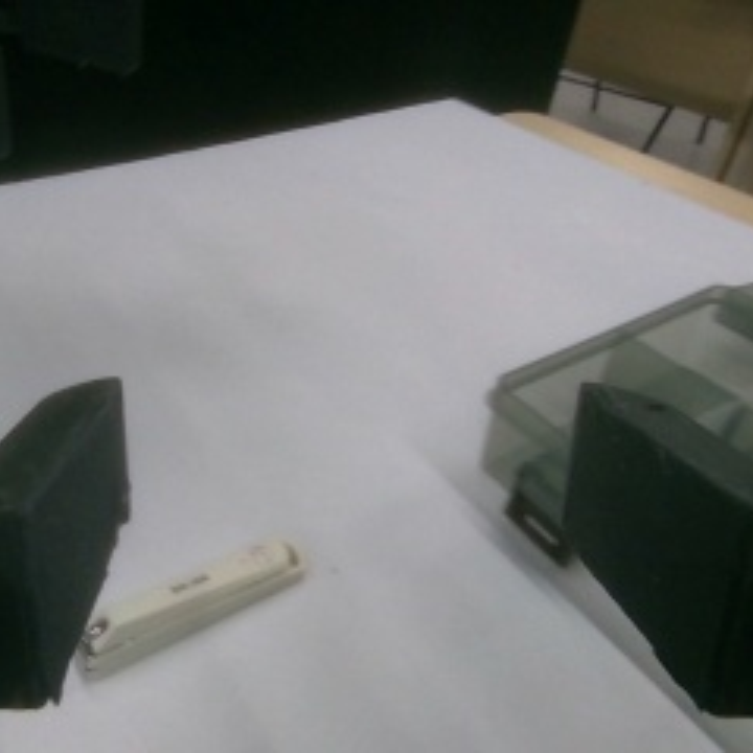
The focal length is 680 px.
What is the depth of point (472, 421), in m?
0.271
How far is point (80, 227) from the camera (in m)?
0.389
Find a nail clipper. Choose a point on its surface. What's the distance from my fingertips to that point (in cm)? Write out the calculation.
Where the fingertips would meet: at (338, 416), depth ≈ 11.2 cm
Nail clipper: at (189, 603), depth ≈ 20.6 cm
Forward = object depth - fingertip depth = 20.6 - 11.2 = 9.4 cm
Right of the fingertips ≈ -3.7 cm
Down from the fingertips ≈ 6.2 cm
Straight-line distance = √(forward² + right² + down²) = √(9.4² + (-3.7)² + 6.2²) = 11.9 cm
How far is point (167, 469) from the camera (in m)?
0.249
